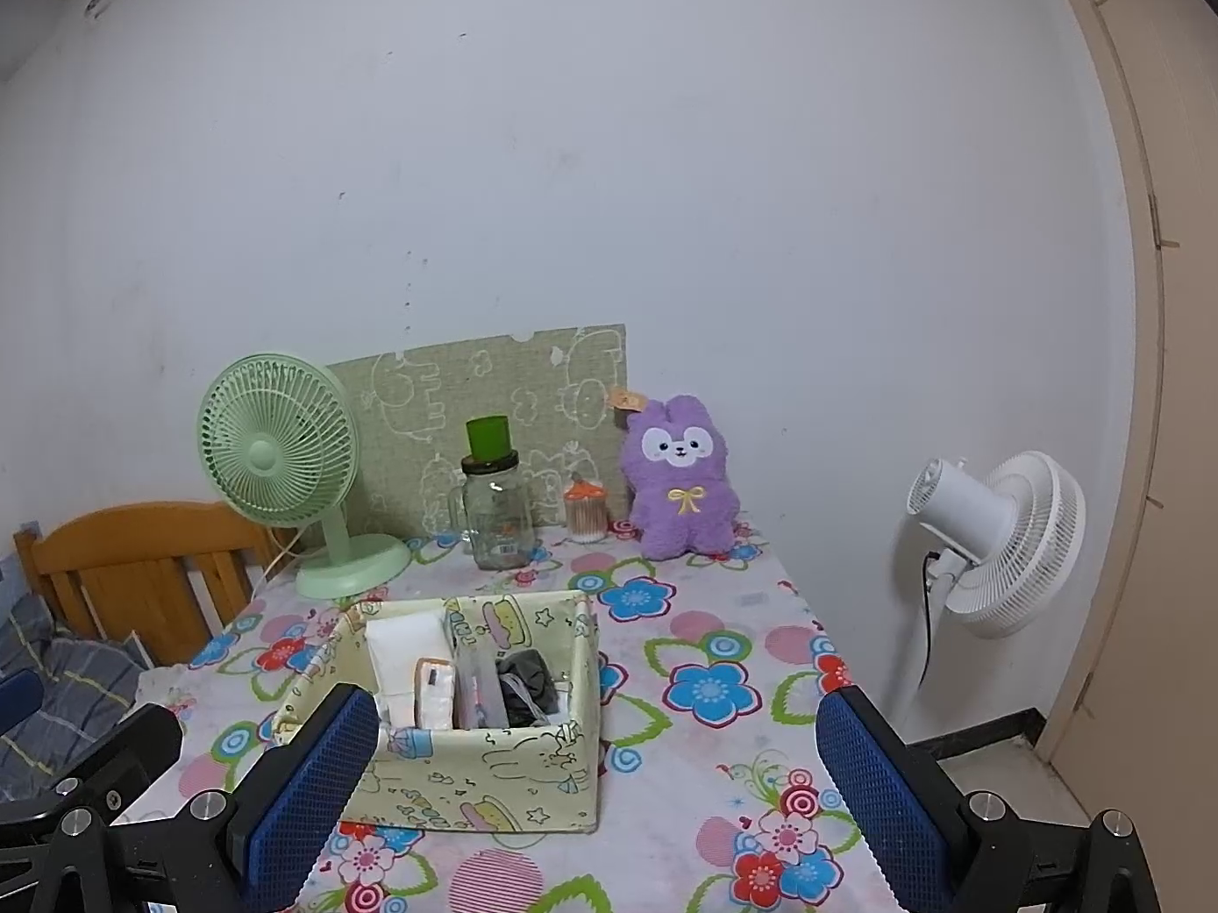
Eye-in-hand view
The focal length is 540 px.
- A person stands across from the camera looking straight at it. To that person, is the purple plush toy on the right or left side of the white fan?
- Right.
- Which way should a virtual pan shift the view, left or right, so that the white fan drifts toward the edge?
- Left.
